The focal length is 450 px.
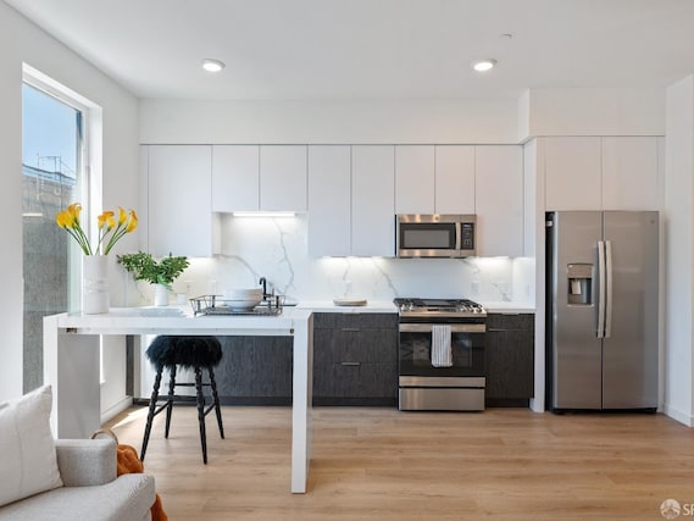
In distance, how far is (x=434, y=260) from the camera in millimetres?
4454

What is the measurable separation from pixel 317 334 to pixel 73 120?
255 centimetres

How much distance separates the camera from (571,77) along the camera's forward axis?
11.8 ft

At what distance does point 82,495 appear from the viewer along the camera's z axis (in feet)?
5.31

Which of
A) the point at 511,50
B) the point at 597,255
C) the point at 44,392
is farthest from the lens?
the point at 597,255

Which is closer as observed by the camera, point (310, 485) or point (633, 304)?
point (310, 485)

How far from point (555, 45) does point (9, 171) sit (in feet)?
11.5

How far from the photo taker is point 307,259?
4.49 m

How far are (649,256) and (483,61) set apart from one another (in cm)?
211

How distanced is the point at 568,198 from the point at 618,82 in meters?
1.00

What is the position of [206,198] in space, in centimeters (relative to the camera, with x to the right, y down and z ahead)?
(-130, -57, 418)

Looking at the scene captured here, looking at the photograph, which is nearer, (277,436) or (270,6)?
(270,6)

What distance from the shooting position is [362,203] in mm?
4170

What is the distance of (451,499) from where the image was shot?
245cm

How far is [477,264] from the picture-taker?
4434 millimetres

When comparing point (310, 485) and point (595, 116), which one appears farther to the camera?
point (595, 116)

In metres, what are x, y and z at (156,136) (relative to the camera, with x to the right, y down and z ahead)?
(-1.75, -1.15, 4.18)

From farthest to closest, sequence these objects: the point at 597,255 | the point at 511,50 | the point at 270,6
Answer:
1. the point at 597,255
2. the point at 511,50
3. the point at 270,6

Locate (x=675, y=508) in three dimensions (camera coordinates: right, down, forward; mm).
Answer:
(1731, 1306, 2358)

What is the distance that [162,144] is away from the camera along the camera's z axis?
165 inches

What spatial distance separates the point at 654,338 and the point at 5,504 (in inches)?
170

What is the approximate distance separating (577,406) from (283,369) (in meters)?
2.50

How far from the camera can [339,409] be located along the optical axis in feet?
12.8
